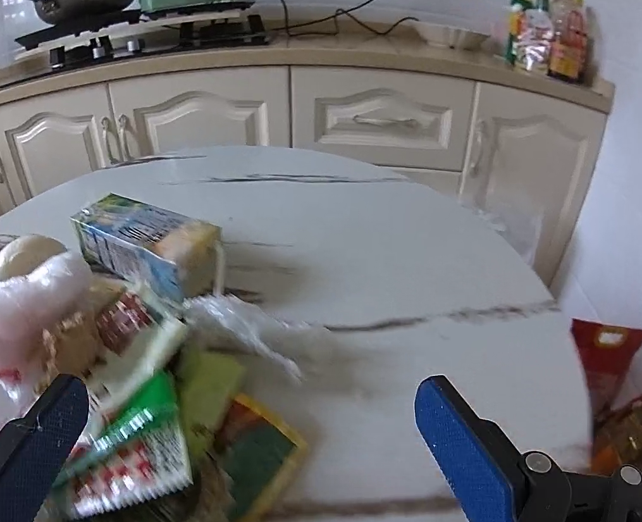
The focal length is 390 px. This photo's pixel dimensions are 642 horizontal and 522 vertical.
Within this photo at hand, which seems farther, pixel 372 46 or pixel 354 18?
pixel 354 18

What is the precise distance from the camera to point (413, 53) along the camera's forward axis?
28.37 inches

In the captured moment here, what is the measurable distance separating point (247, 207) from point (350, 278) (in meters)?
0.13

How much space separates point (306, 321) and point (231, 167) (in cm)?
23.6

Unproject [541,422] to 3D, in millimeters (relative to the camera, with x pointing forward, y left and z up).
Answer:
(181, -128, -87)

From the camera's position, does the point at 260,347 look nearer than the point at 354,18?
Yes

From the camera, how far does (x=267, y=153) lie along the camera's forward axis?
0.44m

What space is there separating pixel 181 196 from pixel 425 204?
0.23 metres

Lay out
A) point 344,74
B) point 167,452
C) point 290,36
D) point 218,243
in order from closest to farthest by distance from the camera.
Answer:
1. point 167,452
2. point 218,243
3. point 344,74
4. point 290,36

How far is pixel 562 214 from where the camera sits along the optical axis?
89.5 centimetres

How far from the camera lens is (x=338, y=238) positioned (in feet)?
1.02

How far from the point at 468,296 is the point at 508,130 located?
68.2cm

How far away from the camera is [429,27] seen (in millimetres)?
960

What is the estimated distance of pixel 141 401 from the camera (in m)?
0.15

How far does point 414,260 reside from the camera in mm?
293

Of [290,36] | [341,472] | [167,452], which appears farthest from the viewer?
[290,36]

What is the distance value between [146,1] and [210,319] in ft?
2.80

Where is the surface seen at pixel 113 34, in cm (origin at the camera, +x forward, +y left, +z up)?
(75.3, 48.4, 57.3)

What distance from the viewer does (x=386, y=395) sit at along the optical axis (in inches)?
7.74

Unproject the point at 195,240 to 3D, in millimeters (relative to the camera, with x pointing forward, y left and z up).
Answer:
(237, 78, 13)

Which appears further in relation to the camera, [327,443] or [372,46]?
[372,46]

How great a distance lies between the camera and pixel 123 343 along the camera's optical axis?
0.17 meters

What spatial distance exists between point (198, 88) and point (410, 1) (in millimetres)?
806
